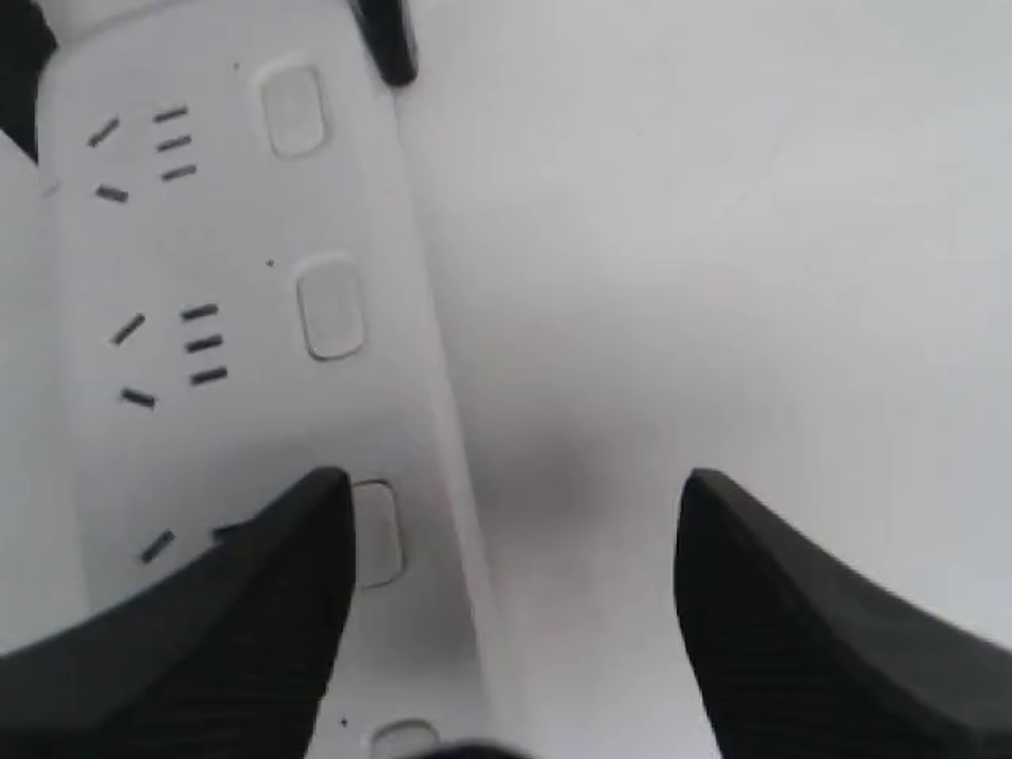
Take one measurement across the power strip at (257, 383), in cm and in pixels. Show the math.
True span ≈ 7.1 cm
Edge pixels: (72, 419), (440, 349)
Span in the image = √((440 - 72)² + (419 - 349)²) = 375 px
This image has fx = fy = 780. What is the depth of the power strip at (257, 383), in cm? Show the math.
Depth = focal length × true span / span in the image = 780 × 7.1 / 375 = 14.8 cm
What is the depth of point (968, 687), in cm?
6.1
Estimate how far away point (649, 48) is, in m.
0.175
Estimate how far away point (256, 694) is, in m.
0.081
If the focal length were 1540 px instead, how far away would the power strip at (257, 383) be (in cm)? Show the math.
Depth = focal length × true span / span in the image = 1540 × 7.1 / 375 = 29.2 cm
